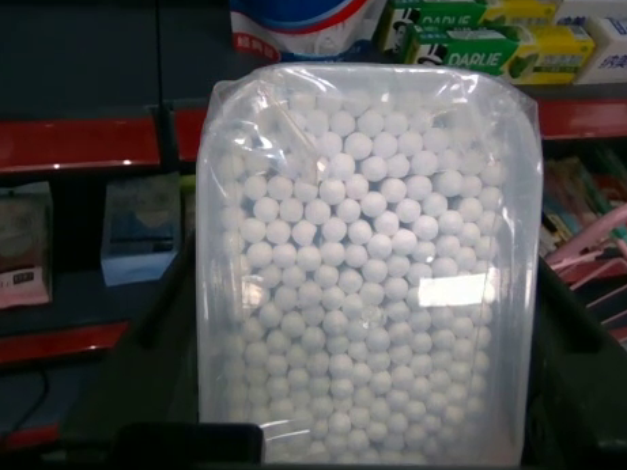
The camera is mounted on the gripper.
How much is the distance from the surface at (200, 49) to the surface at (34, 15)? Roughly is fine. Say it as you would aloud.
One hundred fifty-three millimetres.
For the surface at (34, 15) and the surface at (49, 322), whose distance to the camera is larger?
The surface at (49, 322).
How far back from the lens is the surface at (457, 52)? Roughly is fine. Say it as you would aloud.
Three hundred ninety-seven millimetres.
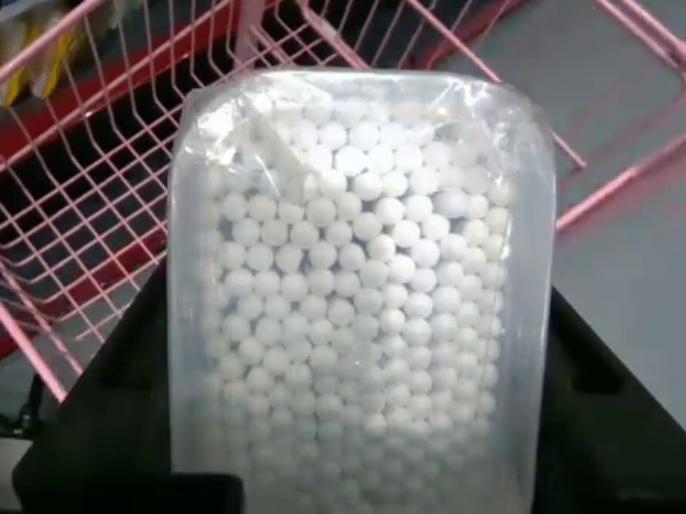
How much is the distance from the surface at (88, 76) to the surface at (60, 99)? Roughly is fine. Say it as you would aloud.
Forty-five millimetres.
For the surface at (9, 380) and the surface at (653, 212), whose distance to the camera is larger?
The surface at (653, 212).
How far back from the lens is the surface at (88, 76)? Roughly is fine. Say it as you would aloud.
Five hundred seventy-two millimetres.
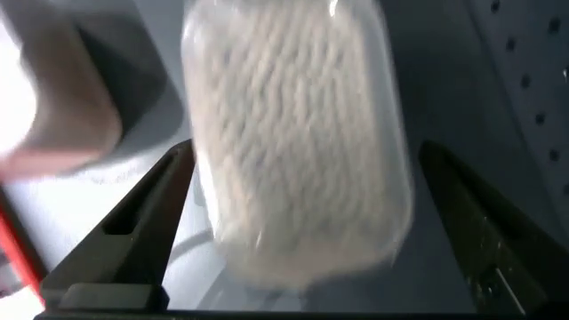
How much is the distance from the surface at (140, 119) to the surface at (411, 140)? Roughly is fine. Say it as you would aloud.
One hundred sixty millimetres.
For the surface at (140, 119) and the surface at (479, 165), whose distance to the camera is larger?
The surface at (479, 165).
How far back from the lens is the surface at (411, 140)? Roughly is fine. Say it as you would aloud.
One hundred eighty-five millimetres.
